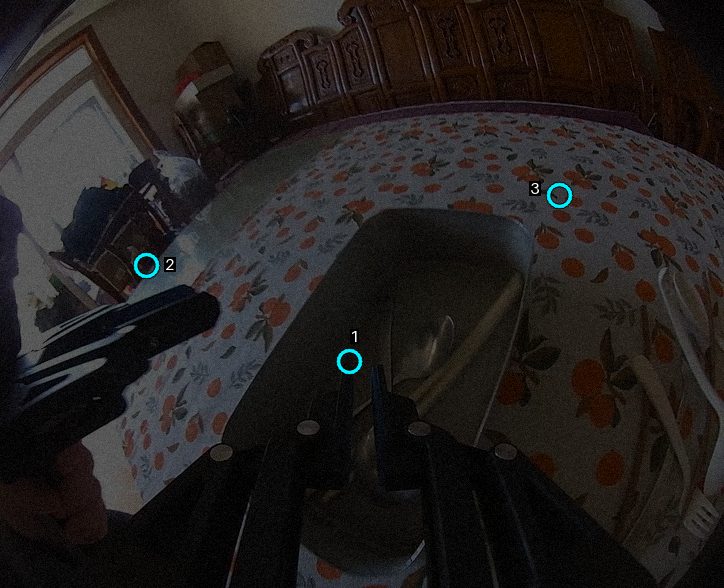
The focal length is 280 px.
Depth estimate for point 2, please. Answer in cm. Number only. 104.7
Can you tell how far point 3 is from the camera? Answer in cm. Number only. 22.0
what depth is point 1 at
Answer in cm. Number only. 20.0
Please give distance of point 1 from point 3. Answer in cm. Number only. 26.8
